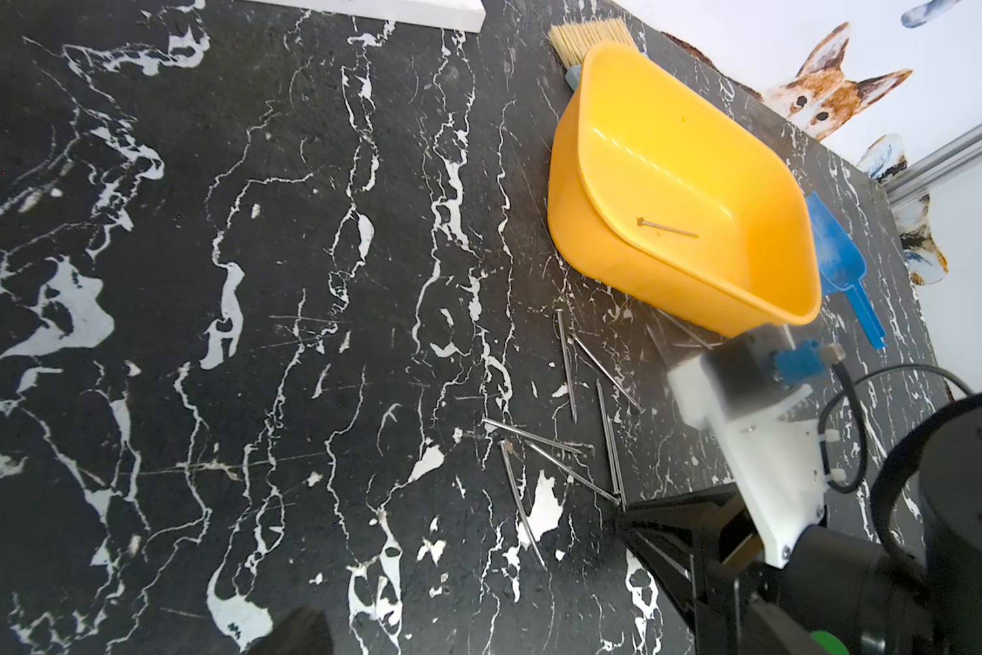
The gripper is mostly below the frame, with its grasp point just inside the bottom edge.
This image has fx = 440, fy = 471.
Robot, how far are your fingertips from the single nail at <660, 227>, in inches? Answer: Approximately 13.6 in
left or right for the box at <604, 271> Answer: Right
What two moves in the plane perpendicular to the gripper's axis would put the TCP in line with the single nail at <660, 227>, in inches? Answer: 4.1 in right, then 1.2 in up
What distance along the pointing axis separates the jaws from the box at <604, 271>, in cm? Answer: Approximately 24.2 cm
